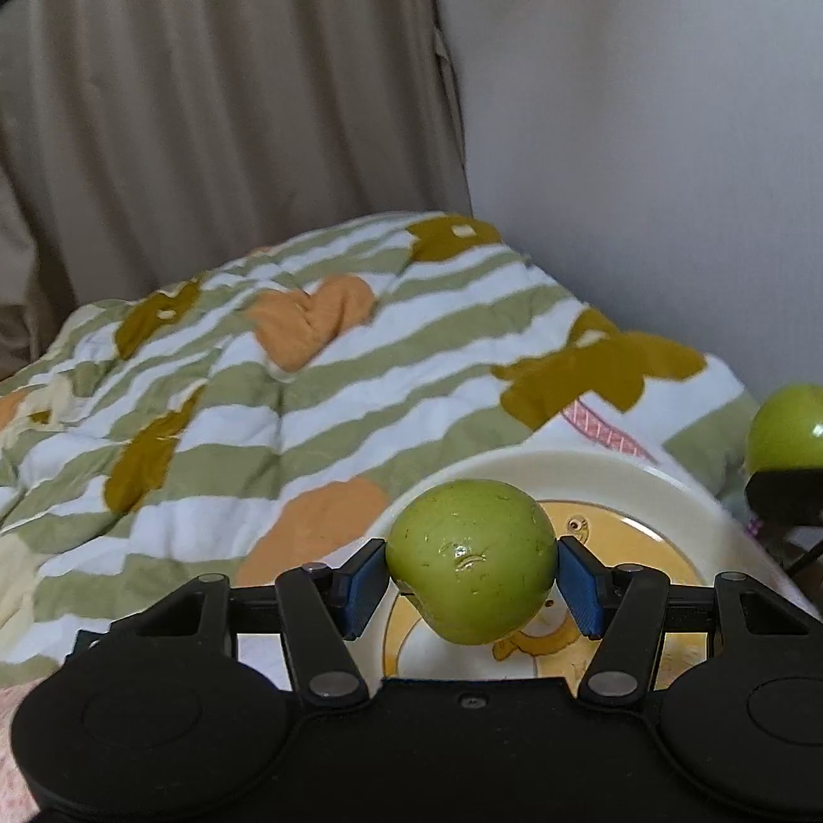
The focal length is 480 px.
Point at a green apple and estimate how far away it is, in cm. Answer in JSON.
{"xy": [472, 561], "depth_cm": 12.5}
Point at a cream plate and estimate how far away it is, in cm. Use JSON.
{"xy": [602, 466], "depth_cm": 24.5}
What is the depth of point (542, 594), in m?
0.132
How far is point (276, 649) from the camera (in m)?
0.207
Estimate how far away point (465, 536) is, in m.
0.128
